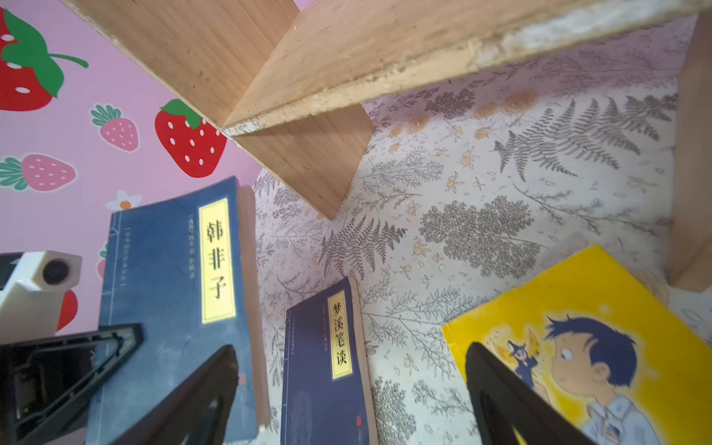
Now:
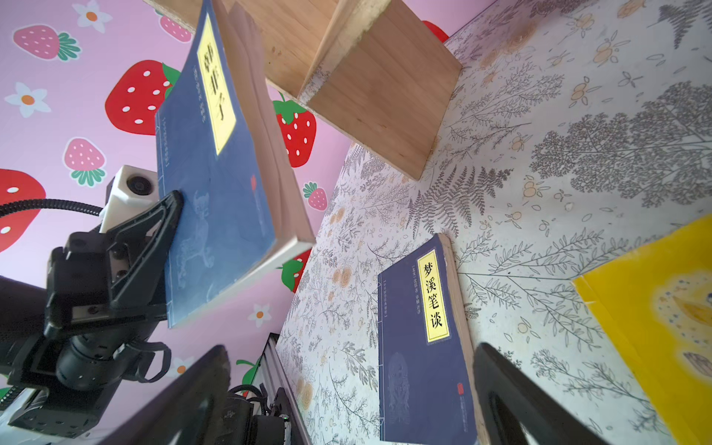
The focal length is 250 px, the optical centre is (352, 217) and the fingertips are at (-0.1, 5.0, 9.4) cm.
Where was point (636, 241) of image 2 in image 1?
[477, 299]
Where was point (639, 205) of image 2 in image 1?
[479, 274]
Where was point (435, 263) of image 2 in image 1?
[343, 303]
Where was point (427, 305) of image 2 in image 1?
[334, 343]
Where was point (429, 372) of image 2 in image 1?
[332, 408]
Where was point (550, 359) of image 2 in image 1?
[424, 388]
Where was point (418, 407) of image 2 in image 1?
[320, 442]
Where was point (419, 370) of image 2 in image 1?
[323, 406]
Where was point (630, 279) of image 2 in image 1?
[472, 328]
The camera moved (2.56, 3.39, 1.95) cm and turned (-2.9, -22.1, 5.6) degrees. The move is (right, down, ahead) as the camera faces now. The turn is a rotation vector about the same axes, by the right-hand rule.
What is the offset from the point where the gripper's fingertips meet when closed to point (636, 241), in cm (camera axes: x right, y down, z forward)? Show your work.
Same point in image 1: (477, 299)
Lens distortion: small, but non-square pixels can throw off triangulation
Estimated depth: about 16.8 cm
Right of the camera: about 19.2 cm
Down from the camera: about 1.5 cm
Offset = (right, down, depth) - fingertips = (19.2, 1.5, 16.8) - (-0.1, 5.0, 9.4) = (19.3, -3.5, 7.4) cm
If I closed now, would that point be between the fingertips? no
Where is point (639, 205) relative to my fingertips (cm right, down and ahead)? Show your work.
Same point in image 1: (479, 274)
Lens distortion: small, but non-square pixels can throw off triangulation
Estimated depth: about 17.3 cm
Right of the camera = (x - centre x) * depth / focal length = (639 - 352) * 17.3 / 250 = 19.9 cm
Down from the camera = (y - centre y) * depth / focal length = (205 - 217) * 17.3 / 250 = -0.8 cm
Offset = (right, down, depth) - fingertips = (19.9, -0.8, 17.3) - (-0.1, 5.0, 9.4) = (20.0, -5.8, 7.9) cm
If I closed now, would that point be between the fingertips? no
